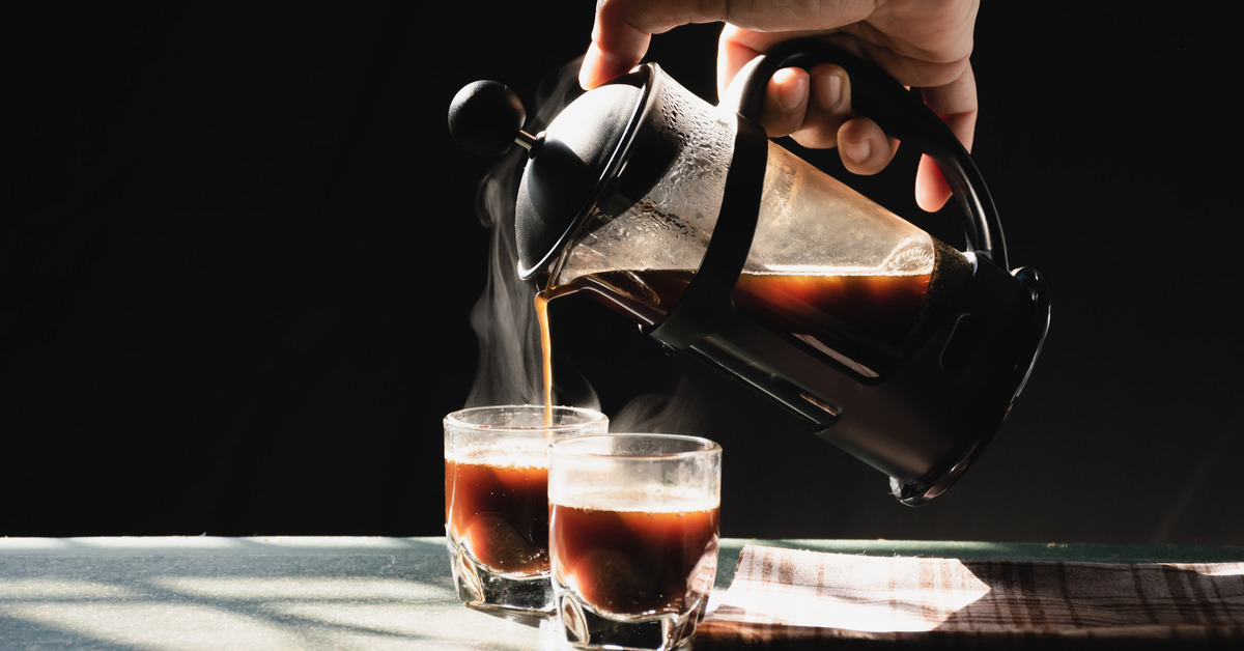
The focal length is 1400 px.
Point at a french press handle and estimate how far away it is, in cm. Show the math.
Position in the image: (895, 122)
Edge pixels: (778, 45), (1004, 242)
Size in pixels = √((1004 - 778)² + (242 - 45)²) = 300 px
True size ≈ 10.4 cm
Depth = focal length · true size / size in pixels = 1400 · 10.4 / 300 = 48.5 cm
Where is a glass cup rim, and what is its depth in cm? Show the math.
Position in the image: (590, 454)
Edge pixels: (549, 447), (721, 446)
Size in pixels = √((721 - 549)² + (447 - 446)²) = 172 px
True size ≈ 5.4 cm
Depth = focal length · true size / size in pixels = 1400 · 5.4 / 172 = 44.0 cm
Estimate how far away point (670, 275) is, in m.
0.423
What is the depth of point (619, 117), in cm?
40.9
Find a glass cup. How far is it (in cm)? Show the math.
Position in the image: (504, 502)
Edge pixels: (493, 612), (514, 407)
Size in pixels = √((514 - 493)² + (612 - 407)²) = 206 px
True size ≈ 7.0 cm
Depth = focal length · true size / size in pixels = 1400 · 7.0 / 206 = 47.6 cm
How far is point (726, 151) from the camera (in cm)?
42.4
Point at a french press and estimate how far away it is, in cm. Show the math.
Position in the image: (778, 260)
Edge pixels: (464, 91), (1021, 385)
Size in pixels = √((1021 - 464)² + (385 - 91)²) = 630 px
True size ≈ 19.3 cm
Depth = focal length · true size / size in pixels = 1400 · 19.3 / 630 = 42.9 cm
